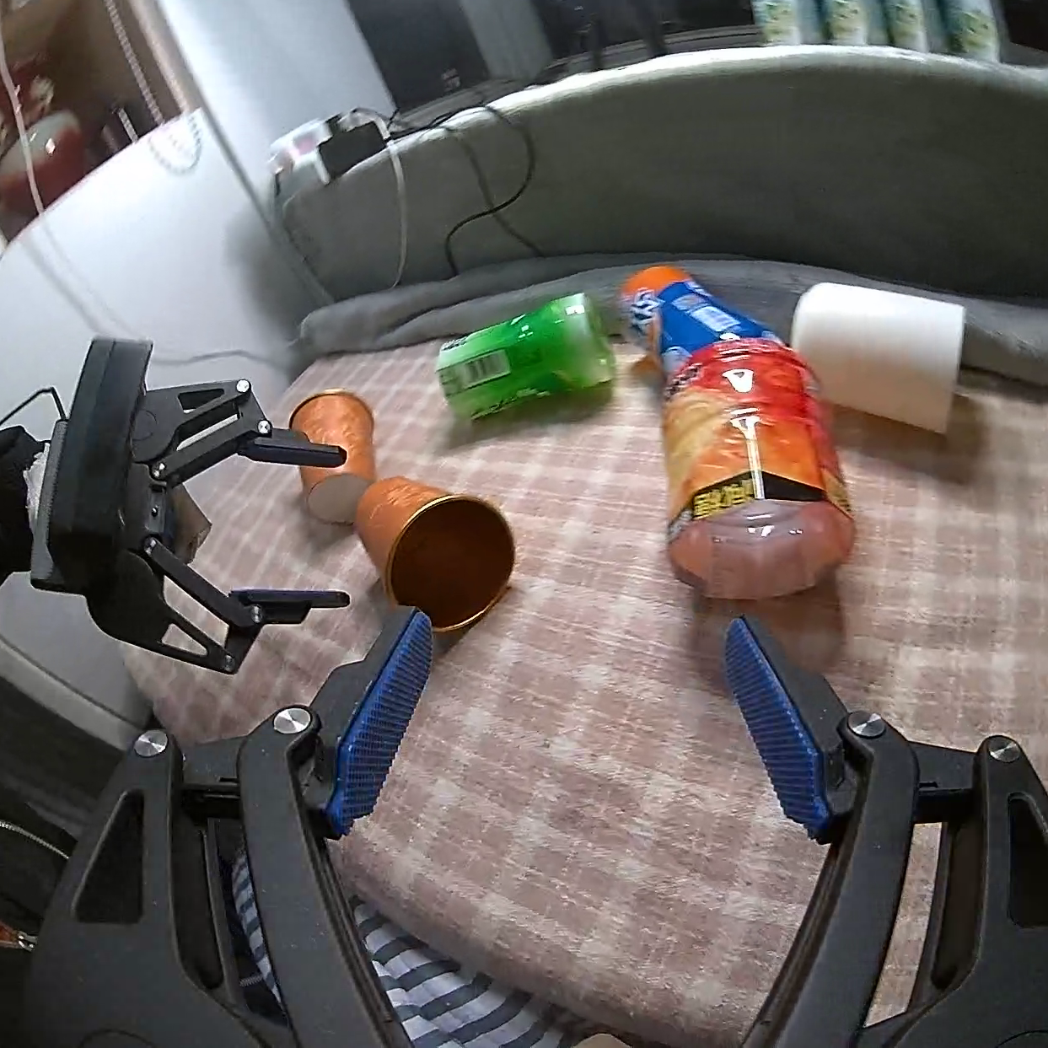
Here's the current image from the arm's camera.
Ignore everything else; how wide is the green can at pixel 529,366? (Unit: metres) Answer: Approximately 0.061 metres.
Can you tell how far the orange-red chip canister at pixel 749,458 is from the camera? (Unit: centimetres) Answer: It's 18.9 centimetres away.
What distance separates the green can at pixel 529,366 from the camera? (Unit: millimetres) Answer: Its depth is about 349 millimetres.
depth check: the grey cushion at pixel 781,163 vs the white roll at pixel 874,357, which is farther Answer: It would be the grey cushion.
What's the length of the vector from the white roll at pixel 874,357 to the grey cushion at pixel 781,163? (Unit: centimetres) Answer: Somewhere around 16.4 centimetres.
